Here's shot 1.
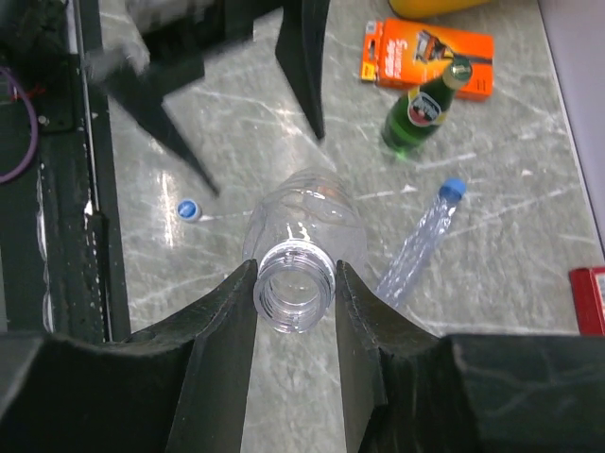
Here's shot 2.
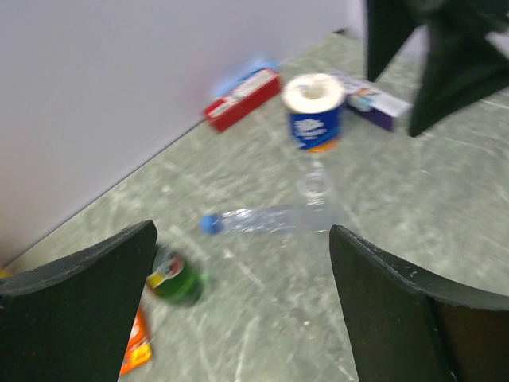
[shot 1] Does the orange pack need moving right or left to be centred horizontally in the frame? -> left
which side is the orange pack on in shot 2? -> left
